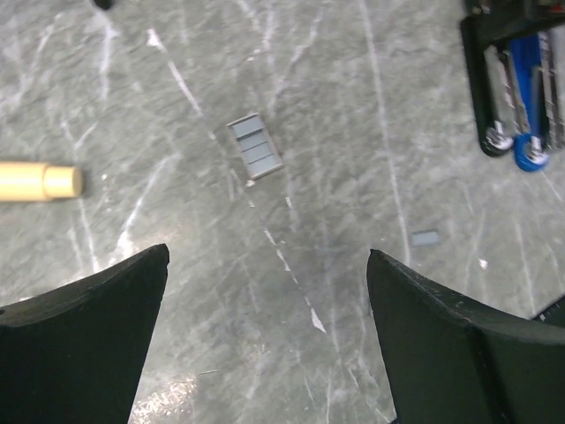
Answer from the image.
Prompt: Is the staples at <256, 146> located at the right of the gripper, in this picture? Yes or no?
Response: no

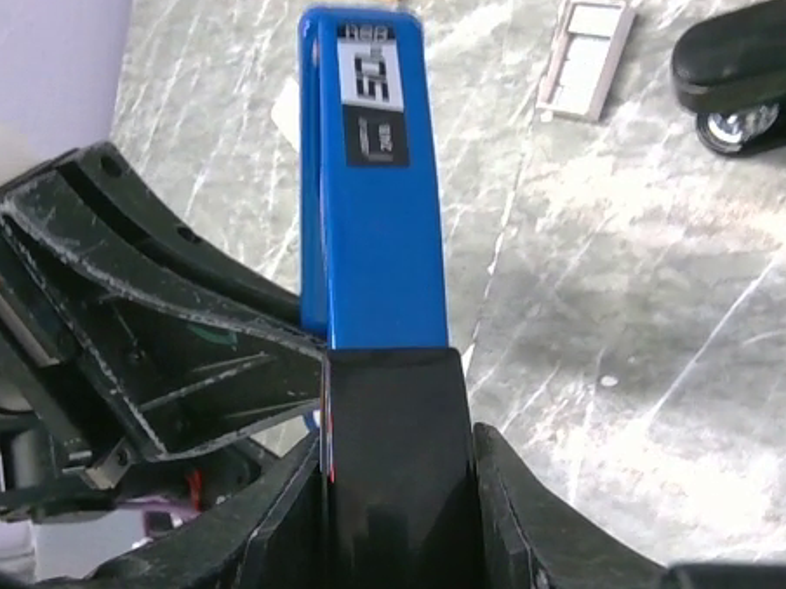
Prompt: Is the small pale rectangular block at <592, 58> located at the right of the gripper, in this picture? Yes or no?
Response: yes

